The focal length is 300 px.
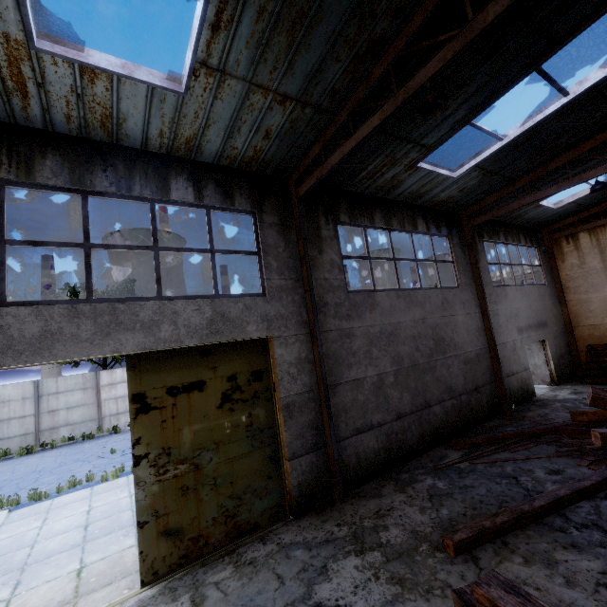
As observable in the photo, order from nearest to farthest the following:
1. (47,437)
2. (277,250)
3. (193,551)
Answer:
(193,551) → (277,250) → (47,437)

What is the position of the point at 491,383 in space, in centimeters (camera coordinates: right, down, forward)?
(699, 297, 1127)

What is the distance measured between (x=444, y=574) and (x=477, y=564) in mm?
551

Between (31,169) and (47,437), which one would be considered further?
(47,437)

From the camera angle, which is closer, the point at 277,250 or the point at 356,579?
the point at 356,579

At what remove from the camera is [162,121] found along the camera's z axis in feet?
18.3

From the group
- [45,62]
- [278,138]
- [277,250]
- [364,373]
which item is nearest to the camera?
[45,62]

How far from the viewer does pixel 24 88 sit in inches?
180

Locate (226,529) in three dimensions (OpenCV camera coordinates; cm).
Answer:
(-149, 436, 585)

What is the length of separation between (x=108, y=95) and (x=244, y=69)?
223 cm

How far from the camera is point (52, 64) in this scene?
434 centimetres

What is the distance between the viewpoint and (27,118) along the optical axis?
502 cm

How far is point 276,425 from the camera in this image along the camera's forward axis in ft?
22.2

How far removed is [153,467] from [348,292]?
5895mm

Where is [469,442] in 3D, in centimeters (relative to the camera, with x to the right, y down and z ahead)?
(475, 399, 872)

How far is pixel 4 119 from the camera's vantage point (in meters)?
4.96

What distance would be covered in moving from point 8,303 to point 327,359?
606cm

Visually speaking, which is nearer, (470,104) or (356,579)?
(356,579)

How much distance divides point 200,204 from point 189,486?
5.63 meters

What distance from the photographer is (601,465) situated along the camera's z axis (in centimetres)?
678

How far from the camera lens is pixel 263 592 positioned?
4.62m

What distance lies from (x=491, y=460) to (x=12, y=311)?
34.2 feet

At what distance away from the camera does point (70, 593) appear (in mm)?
5320
